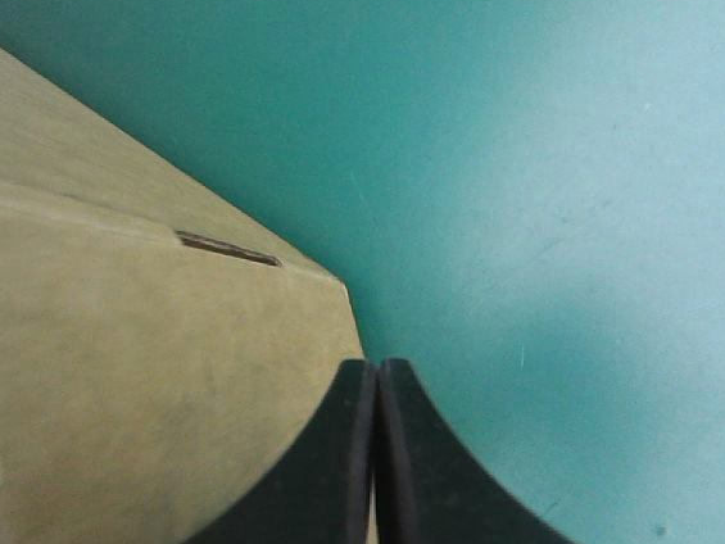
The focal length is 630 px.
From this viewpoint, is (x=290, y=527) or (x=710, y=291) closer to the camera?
(x=290, y=527)

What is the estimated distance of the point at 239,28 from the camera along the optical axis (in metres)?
0.282

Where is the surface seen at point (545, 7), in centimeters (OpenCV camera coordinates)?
(7.1, -10.2, 24.1)

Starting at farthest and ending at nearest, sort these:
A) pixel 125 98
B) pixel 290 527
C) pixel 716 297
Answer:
1. pixel 125 98
2. pixel 716 297
3. pixel 290 527

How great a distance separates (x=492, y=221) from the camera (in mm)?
248

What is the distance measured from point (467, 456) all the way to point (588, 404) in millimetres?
168

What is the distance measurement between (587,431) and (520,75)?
13.7 centimetres

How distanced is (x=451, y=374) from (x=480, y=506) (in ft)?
0.593

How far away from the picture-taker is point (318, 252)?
0.270 metres

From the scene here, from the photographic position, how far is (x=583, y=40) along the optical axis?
0.237 m

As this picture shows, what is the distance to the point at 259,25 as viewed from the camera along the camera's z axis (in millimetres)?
278

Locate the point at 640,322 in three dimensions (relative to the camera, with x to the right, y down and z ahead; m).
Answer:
(0.101, 0.018, 0.232)

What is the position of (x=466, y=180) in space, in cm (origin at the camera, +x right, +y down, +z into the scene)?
(4.2, -3.7, 25.2)

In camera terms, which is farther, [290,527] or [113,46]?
[113,46]

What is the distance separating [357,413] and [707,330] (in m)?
0.177

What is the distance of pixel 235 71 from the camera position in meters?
0.282

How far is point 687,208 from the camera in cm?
22.7

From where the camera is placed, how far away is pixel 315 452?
8.7 centimetres

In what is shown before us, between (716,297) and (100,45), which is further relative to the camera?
(100,45)

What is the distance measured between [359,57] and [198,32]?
0.080 meters

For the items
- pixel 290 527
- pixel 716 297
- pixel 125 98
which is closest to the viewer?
pixel 290 527

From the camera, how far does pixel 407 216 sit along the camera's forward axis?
0.259 metres

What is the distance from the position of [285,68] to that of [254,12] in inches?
1.20
